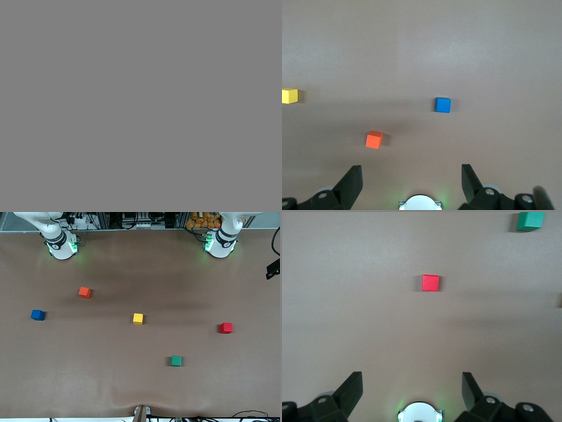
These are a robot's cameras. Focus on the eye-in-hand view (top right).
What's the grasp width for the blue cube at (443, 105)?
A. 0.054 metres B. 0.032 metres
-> A
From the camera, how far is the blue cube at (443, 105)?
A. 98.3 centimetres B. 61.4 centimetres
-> B
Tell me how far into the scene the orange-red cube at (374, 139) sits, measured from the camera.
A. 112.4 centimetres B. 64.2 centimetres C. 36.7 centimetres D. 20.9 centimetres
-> B
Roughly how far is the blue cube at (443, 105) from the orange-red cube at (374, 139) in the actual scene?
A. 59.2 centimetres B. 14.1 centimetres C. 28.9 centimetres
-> C
